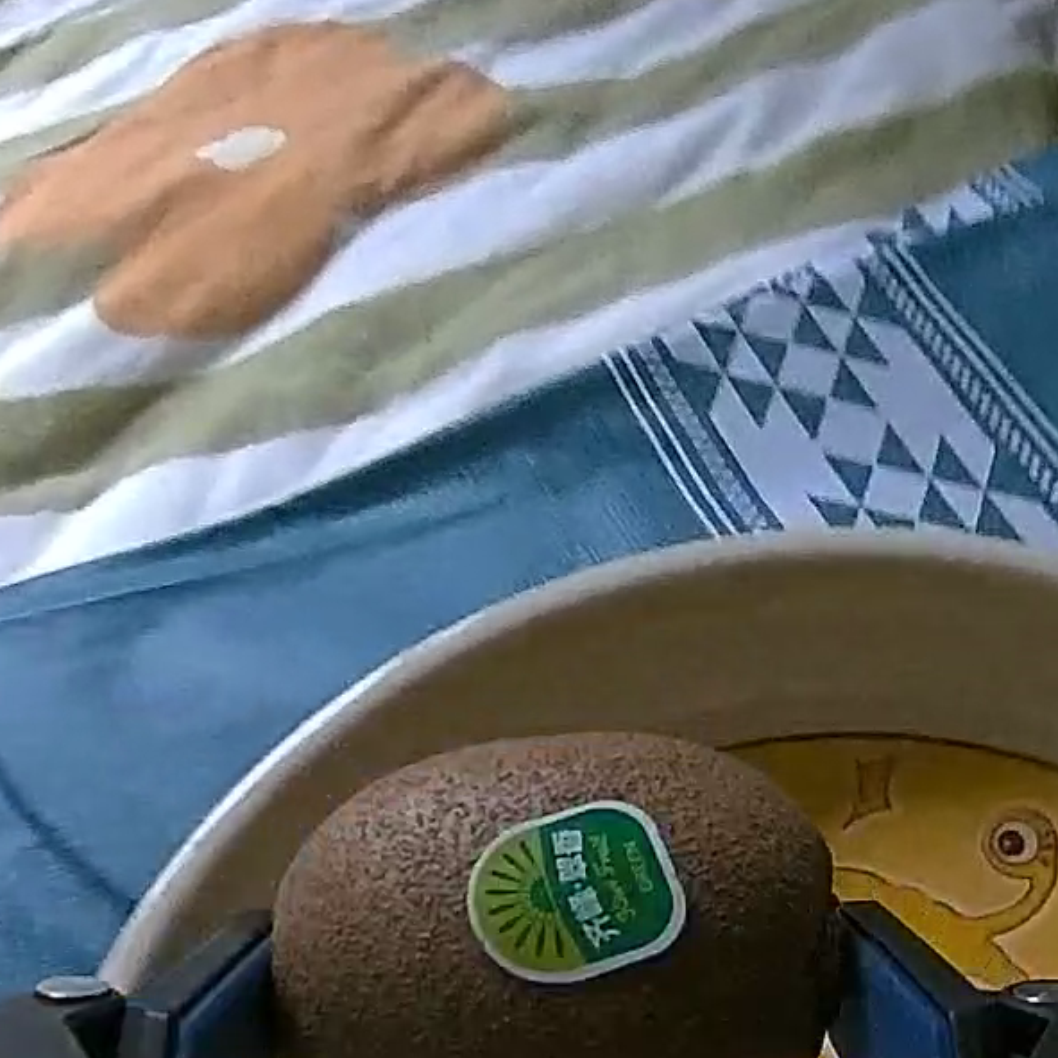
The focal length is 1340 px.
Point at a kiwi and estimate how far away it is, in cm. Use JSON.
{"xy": [570, 955], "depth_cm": 11.8}
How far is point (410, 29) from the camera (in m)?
0.746
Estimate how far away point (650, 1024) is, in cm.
11.8
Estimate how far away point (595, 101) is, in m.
0.674
